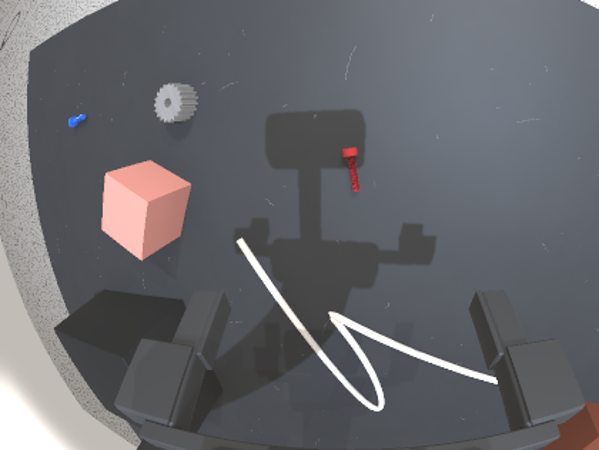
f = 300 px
Seen from the camera, the cube near 144,207 lies at a depth of 7.7 in.
Seen from the camera, the box near 116,340 lies at a depth of 9.1 in.
Seen from the camera, the gear near 176,102 lies at a depth of 7.8 in.
Seen from the camera, the surface at 109,102 lies at a depth of 9.6 in.
Seen from the camera, the surface at 300,325 lies at a depth of 9.7 in.
Seen from the camera, the block near 582,439 lies at a depth of 6.2 in.
The scene depth at the bolt near 352,166 is 7.4 in.
Between the surface at 548,230 and the surface at 323,316, the one more in the foreground is the surface at 548,230.
